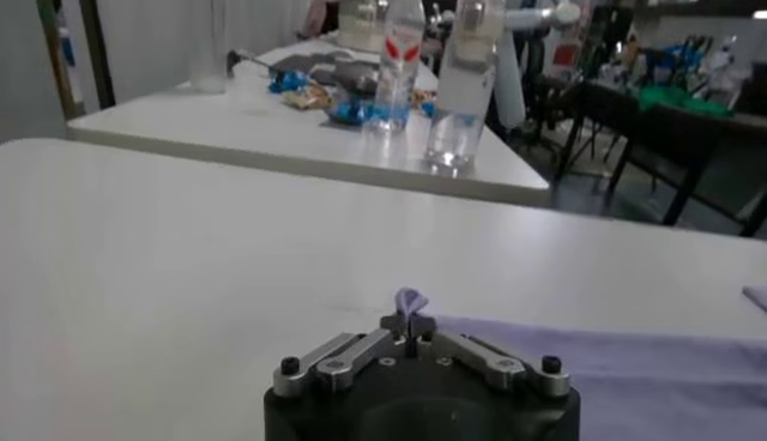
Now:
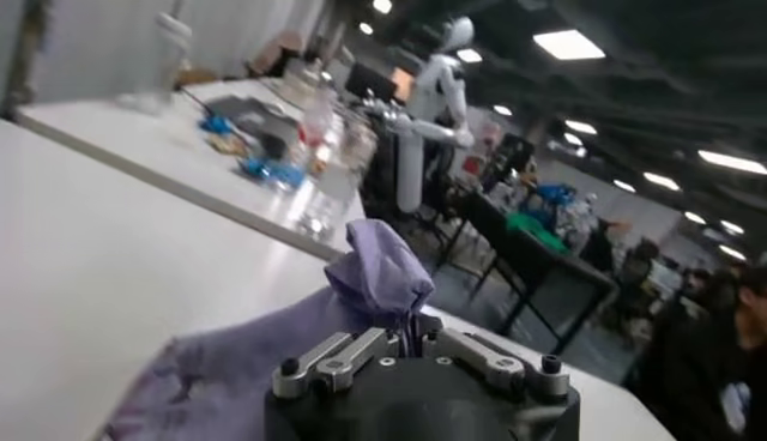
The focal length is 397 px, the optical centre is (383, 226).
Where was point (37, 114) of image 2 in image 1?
[91, 123]
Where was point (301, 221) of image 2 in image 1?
[428, 159]
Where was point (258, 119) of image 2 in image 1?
[329, 67]
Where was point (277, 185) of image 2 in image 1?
[380, 126]
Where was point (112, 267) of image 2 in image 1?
[207, 295]
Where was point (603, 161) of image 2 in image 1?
out of view
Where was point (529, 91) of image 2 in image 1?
out of view
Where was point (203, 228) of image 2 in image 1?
[313, 201]
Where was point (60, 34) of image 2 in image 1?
[127, 60]
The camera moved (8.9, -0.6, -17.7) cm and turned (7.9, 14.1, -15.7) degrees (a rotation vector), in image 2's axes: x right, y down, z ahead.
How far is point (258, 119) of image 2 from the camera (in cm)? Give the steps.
In image 1: (329, 67)
Lens distortion: small
Without the rotation = (329, 67) rotated by (-7.9, -14.1, 15.7) degrees = (270, 99)
Disparity in y = 99 - 119 = -20 px
Pixels from centre = 99 - 226 = -127 px
Depth = (focal length · move down - pixels from centre · move ahead) / disparity = (397 · (-0.6) - (-127) · (-17.7)) / (-20) = (-238.2 - 2247.9) / (-20) = -2486.1 / (-20) = 124.3 cm
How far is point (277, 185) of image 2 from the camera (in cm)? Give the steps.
In image 1: (380, 126)
Lens distortion: small
Without the rotation = (380, 126) rotated by (-7.9, -14.1, 15.7) degrees = (303, 170)
Disparity in x = 303 - 277 = 26 px
Pixels from centre = 303 - 383 = -80 px
Depth = (focal length · move right - pixels from centre · move ahead) / disparity = (397 · 8.9 - (-80) · (-17.7)) / 26 = (3533.3 - 1416) / 26 = 2117.3 / 26 = 81.4 cm
